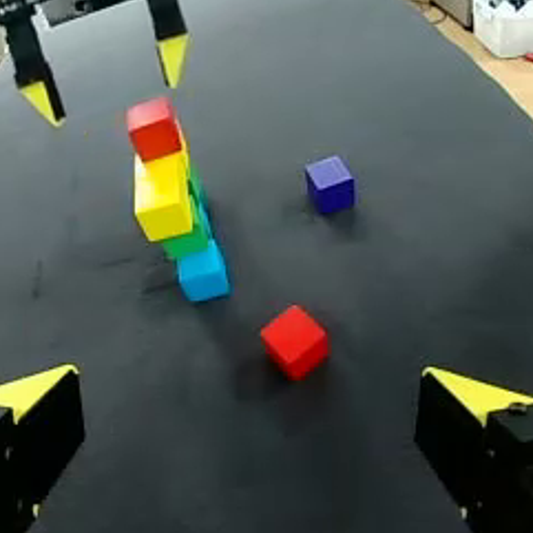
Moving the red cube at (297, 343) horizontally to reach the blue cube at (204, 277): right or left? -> Left
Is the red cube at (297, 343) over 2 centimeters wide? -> Yes
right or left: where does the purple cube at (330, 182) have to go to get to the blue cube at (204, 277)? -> Left
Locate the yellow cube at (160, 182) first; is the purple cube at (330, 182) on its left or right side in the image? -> Right
